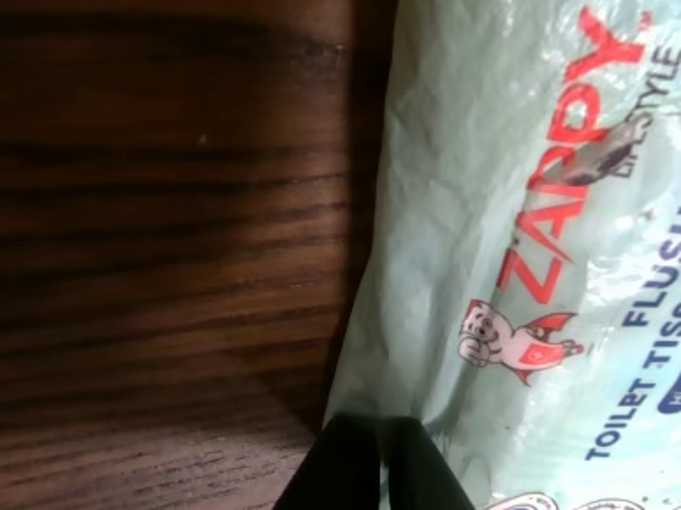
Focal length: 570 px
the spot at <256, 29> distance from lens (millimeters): 68
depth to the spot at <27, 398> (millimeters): 83
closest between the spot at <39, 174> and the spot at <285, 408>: spot at <39, 174>
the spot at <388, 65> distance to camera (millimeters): 73
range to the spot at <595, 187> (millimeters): 73
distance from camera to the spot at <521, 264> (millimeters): 79
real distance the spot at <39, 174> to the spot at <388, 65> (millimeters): 45
